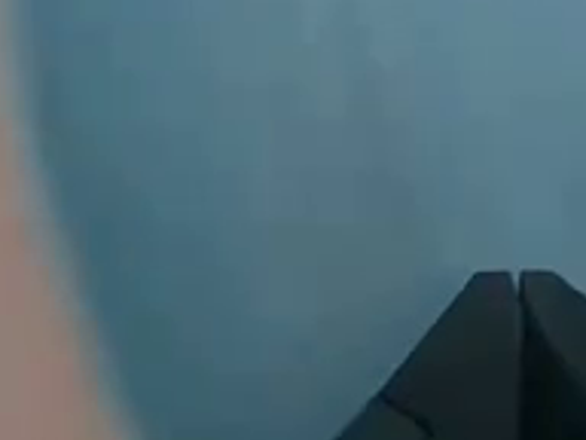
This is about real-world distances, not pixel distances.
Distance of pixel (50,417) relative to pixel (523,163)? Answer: 2.8 inches
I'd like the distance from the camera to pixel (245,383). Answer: 5.1 inches
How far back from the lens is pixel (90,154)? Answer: 5.2 inches
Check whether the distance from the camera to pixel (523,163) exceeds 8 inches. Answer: no
